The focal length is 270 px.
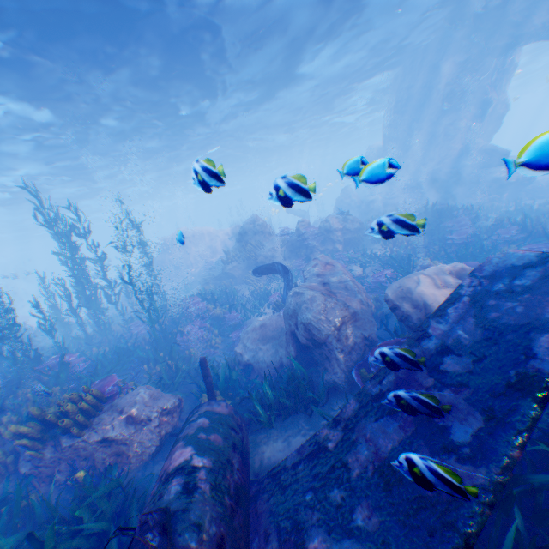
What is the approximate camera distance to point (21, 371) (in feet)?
29.0

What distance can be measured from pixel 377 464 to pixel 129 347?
11.9m

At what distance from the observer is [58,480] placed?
18.8 ft

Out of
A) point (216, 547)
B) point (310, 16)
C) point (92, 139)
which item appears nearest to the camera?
point (216, 547)

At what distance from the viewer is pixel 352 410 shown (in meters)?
4.60

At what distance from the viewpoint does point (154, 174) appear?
32.7 meters

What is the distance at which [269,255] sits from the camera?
56.7 ft

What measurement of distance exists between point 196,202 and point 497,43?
6271cm

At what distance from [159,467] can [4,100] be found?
1719 centimetres

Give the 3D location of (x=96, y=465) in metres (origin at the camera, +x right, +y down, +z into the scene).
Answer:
(-3.81, 4.08, 5.87)

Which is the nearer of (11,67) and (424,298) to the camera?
(424,298)

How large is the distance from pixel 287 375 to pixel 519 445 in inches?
203

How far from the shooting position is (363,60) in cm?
1914

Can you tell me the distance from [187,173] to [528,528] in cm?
4040

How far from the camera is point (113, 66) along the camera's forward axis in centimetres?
1254

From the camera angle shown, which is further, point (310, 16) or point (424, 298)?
point (310, 16)

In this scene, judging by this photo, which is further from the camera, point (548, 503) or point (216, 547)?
point (548, 503)

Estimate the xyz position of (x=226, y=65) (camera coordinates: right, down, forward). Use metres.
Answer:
(-2.61, -11.44, 15.04)

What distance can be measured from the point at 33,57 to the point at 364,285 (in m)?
16.4

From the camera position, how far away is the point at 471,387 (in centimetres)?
352

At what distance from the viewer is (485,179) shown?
65.4 feet

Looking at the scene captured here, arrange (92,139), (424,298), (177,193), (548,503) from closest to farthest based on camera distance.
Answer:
(548,503) → (424,298) → (92,139) → (177,193)

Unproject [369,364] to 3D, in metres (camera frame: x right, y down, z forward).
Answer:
(2.22, 2.10, 6.43)
